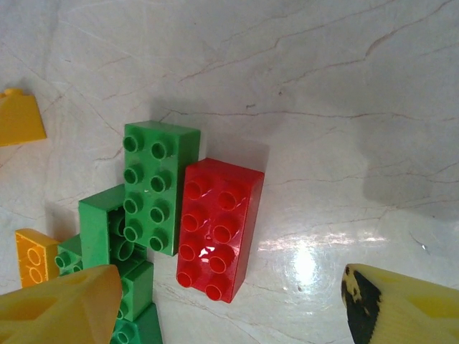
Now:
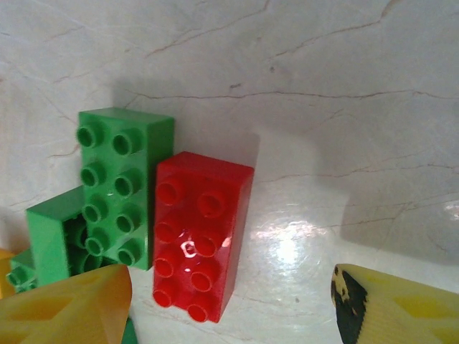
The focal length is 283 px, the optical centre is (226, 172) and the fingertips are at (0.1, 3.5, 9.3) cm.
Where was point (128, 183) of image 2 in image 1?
[161, 182]
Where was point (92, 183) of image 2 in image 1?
[132, 181]
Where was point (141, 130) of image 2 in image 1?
[174, 139]
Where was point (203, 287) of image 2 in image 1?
[218, 269]
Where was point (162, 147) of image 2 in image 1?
[190, 154]
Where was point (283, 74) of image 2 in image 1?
[289, 98]
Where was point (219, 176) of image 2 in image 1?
[234, 178]
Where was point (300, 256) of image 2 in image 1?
[301, 249]
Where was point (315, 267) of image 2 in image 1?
[314, 259]
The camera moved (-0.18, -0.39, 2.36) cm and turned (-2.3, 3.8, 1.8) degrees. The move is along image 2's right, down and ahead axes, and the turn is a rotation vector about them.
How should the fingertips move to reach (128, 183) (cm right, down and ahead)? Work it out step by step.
Match in image 1: (161, 182)
Lens distortion: small
Corrected for the turn = (161, 182) rotated by (2.3, -3.8, -1.8) degrees = (141, 173)
Parallax in x = 141 - 128 = 13 px
Pixels from centre = 141 - 226 = -85 px
Depth = (focal length × move right - pixels from centre × move ahead) / parallax = (283 × (-0.18) - (-85) × 2.36) / 13 = (-50.94 - (-200.6)) / 13 = 149.66 / 13 = 11.5 cm
Right of the camera = (x - centre x) × depth / focal length = (128 - 226) × 11.5 / 283 = -4.0 cm
Down from the camera = (y - centre y) × depth / focal length = (183 - 172) × 11.5 / 283 = 0.4 cm
Offset = (right, down, depth) - fingertips = (-4.0, 0.4, 11.5) - (0.1, 3.5, 9.3) = (-4.1, -3.1, 2.2) cm
Between the fingers? no
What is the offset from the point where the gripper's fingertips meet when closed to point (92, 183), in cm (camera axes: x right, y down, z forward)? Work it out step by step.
Match in image 1: (132, 181)
Lens distortion: small
Corrected for the turn = (132, 181) rotated by (2.3, -3.8, -1.8) degrees = (111, 173)
Parallax in x = 111 - 92 = 19 px
Pixels from centre = 111 - 226 = -115 px
Depth = (focal length × move right - pixels from centre × move ahead) / parallax = (283 × (-0.18) - (-115) × 2.36) / 19 = (-50.94 - (-271.4)) / 19 = 220.46 / 19 = 11.6 cm
Right of the camera = (x - centre x) × depth / focal length = (92 - 226) × 11.6 / 283 = -5.5 cm
Down from the camera = (y - centre y) × depth / focal length = (183 - 172) × 11.6 / 283 = 0.5 cm
Offset = (right, down, depth) - fingertips = (-5.5, 0.5, 11.6) - (0.1, 3.5, 9.3) = (-5.6, -3.0, 2.3) cm
Between the fingers? no
